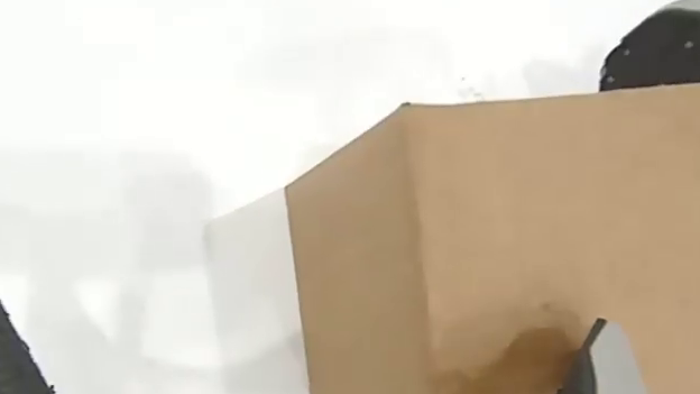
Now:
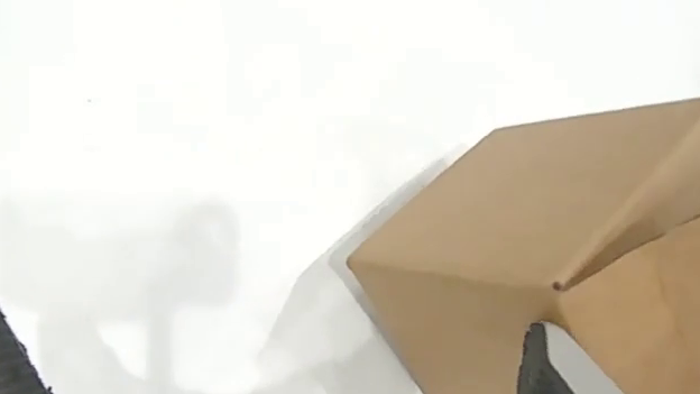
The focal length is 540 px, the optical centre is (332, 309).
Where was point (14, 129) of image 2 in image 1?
out of view
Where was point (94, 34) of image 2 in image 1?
out of view
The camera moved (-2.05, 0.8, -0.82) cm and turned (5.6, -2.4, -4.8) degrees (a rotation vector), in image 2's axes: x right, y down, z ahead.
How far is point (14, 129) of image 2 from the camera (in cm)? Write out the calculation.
Match in image 1: out of view, so can't triangulate
Depth: about 16.0 cm
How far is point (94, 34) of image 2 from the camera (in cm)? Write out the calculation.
Match in image 1: out of view, so can't triangulate
Depth: about 17.1 cm
